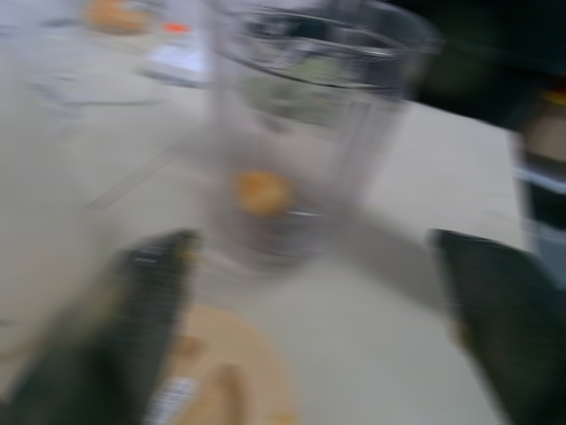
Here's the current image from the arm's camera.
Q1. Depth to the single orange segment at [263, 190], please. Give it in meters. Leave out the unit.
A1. 0.226

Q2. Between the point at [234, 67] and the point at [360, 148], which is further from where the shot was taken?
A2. point at [360, 148]

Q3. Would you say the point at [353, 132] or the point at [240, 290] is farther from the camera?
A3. point at [240, 290]

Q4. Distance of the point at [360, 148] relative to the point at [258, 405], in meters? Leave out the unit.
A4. 0.157

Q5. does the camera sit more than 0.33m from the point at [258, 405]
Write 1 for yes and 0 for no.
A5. 0

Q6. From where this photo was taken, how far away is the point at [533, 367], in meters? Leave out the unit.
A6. 0.061

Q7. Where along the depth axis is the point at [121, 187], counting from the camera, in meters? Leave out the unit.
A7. 0.332

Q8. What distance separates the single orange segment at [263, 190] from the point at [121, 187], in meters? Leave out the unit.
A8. 0.177

